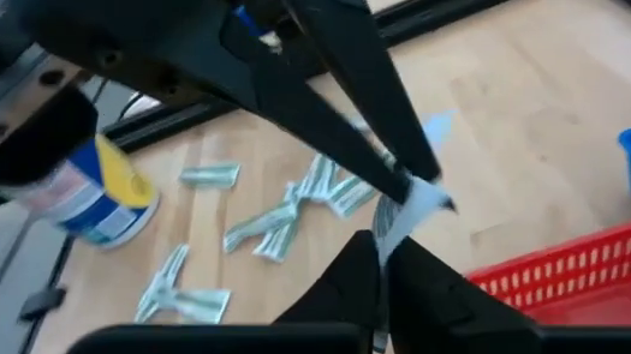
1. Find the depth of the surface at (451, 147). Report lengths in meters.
0.377
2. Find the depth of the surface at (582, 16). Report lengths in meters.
0.417
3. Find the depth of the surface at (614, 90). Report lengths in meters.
0.341
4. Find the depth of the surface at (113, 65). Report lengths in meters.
0.090
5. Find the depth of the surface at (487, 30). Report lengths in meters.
0.466
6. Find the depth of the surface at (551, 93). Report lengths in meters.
0.369
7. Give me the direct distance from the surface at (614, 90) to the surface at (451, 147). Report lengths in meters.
0.155
